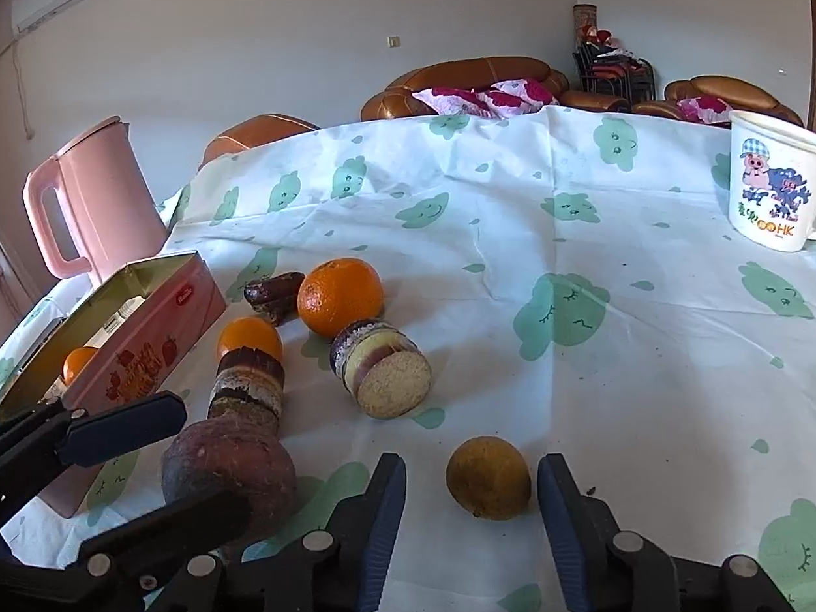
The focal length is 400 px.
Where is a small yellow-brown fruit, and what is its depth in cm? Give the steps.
Pixel: (487, 472)
Edges: (446, 477), (529, 477)
Apparent size = 529 - 446 = 83 px
True size ~ 2.6 cm
Depth = focal length * true size / apparent size = 400 * 2.6 / 83 = 12.5 cm
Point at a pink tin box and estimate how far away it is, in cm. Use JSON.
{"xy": [168, 299], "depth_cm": 20.3}
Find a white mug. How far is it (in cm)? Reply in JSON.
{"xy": [784, 166], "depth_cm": 19.2}
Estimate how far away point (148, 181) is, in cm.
158.7
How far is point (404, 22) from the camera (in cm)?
215.2
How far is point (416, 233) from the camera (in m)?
0.290
